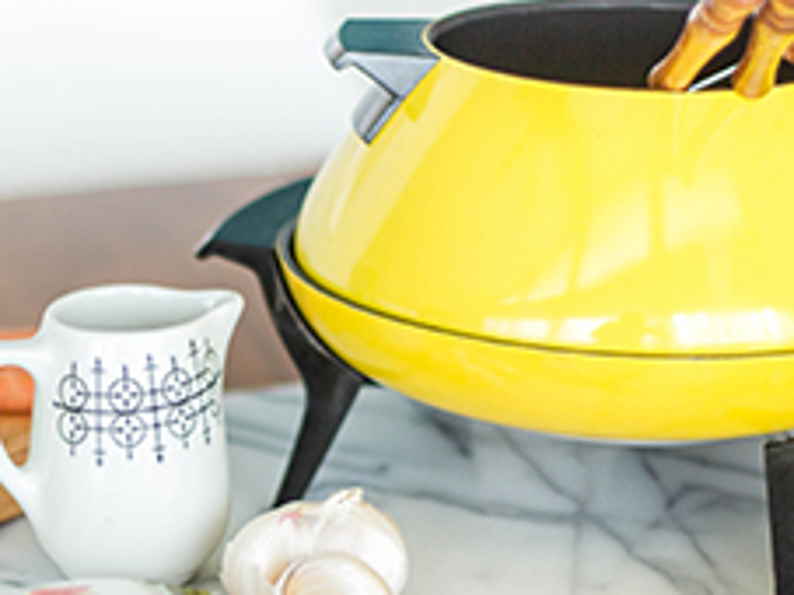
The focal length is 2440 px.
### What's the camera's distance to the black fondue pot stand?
approximately 738 mm

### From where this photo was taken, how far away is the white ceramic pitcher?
approximately 737 mm

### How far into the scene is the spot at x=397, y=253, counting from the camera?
approximately 740 mm

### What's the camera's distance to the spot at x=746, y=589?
approximately 767 mm

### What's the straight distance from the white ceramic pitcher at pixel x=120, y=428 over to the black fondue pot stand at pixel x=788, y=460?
approximately 203 mm

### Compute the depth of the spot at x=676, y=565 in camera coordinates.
approximately 783 mm

